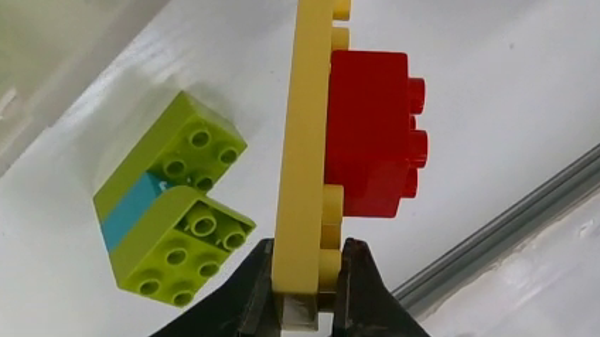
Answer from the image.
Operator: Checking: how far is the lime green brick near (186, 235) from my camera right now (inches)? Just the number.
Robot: 8.1
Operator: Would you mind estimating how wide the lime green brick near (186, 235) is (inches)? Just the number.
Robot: 1.8
